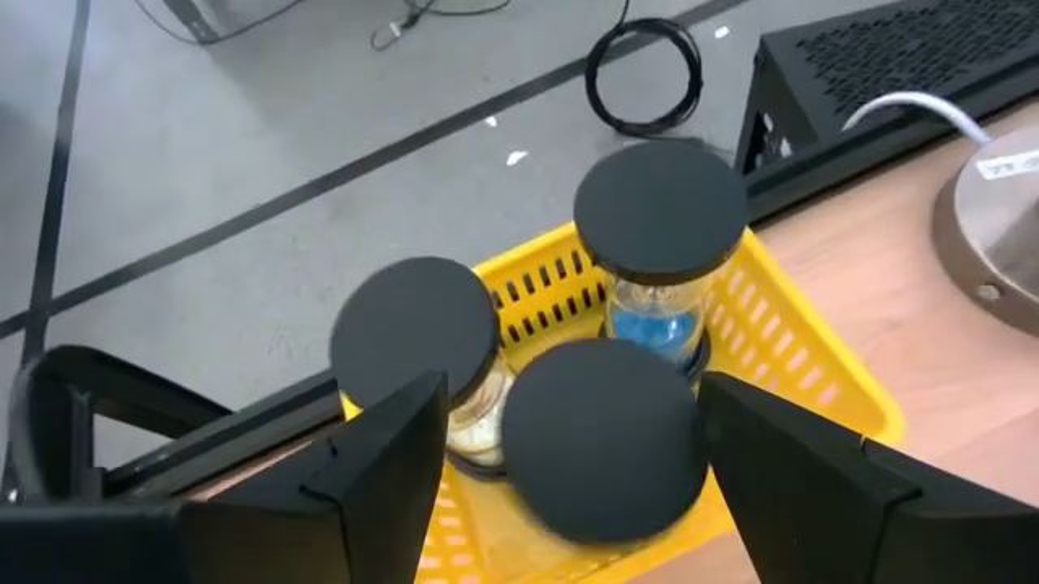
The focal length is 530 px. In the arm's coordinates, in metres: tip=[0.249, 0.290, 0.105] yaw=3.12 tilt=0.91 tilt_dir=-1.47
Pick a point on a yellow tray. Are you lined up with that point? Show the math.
Yellow tray: at (781, 351)
Where the gripper would land if lowered vertically: (572, 389)
Offset right in the picture ≈ 0.066 m
Offset up in the picture ≈ 0.035 m
Picture right, in the arm's axes = (cos(yaw), sin(yaw)) = (cos(3.12), sin(3.12)) = (-1.000, 0.022)
Picture up, in the arm's axes = (-sin(yaw), cos(yaw)) = (-0.022, -1.000)
Move = offset right · picture right + offset up · picture up = 0.066 · (-1.000, 0.022) + 0.035 · (-0.022, -1.000) = (-0.067, -0.034) m
New position = tip + move = (0.249, 0.290) + (-0.067, -0.034) = (0.182, 0.256) m
Length of the move = √((-0.067)² + (-0.034)²) = 0.075 m
Lined up (within 0.02 m)? 0.075 ≥ 0.02, so no
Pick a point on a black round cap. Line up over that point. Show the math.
Black round cap: at (661, 193)
Where the gripper would land if lowered vertically: (572, 389)
Offset right in the picture ≈ 0.027 m
Offset up in the picture ≈ 0.055 m
Picture right, in the arm's axes = (cos(yaw), sin(yaw)) = (cos(3.12), sin(3.12)) = (-1.000, 0.022)
Picture up, in the arm's axes = (-sin(yaw), cos(yaw)) = (-0.022, -1.000)
Move = offset right · picture right + offset up · picture up = 0.027 · (-1.000, 0.022) + 0.055 · (-0.022, -1.000) = (-0.028, -0.054) m
New position = tip + move = (0.249, 0.290) + (-0.028, -0.054) = (0.221, 0.236) m
Length of the move = √((-0.028)² + (-0.054)²) = 0.061 m
Lined up before the move (within 0.02 m)? 0.061 ≥ 0.02, so no
